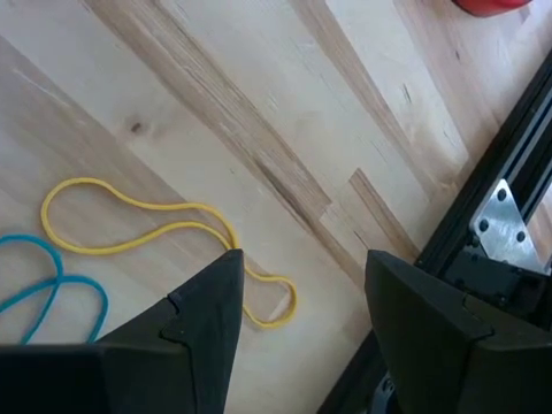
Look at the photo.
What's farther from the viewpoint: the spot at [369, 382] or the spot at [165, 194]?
spot at [369, 382]
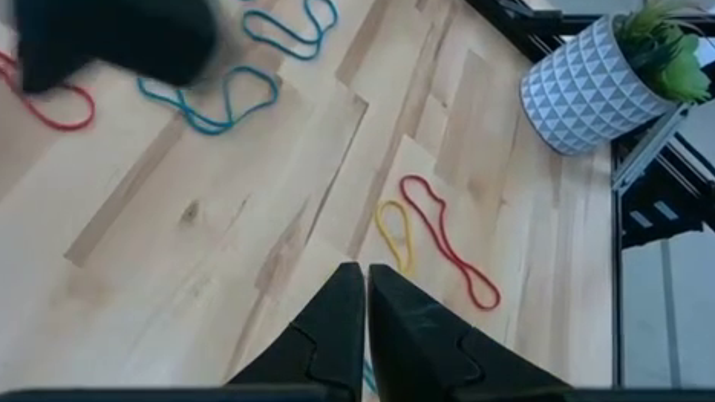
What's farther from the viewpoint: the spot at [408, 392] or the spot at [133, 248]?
spot at [133, 248]
